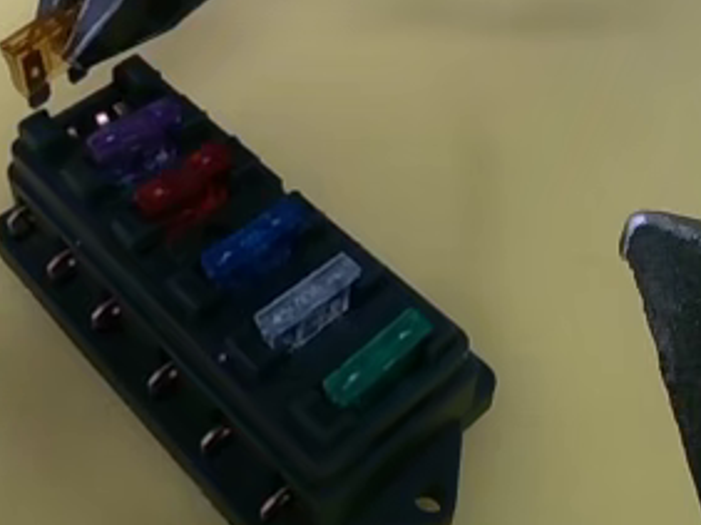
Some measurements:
- Quick one: depth of the purple fuse at 125,138? I need it in inches. No need to be exact.
- 7 inches
- What's the range from the camera to the surface at 68,11? I need it in inches. No need to be exact.
- 7 inches
- Does the gap between the lens and the surface at 212,349 exceed 10 inches? Return a boolean.
- false
